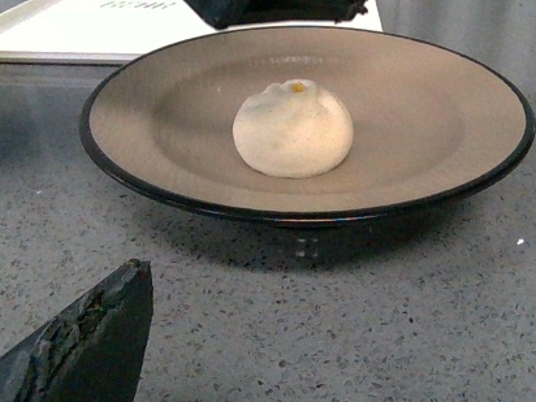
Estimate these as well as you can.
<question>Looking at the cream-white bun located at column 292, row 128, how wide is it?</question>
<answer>About 57 millimetres.</answer>
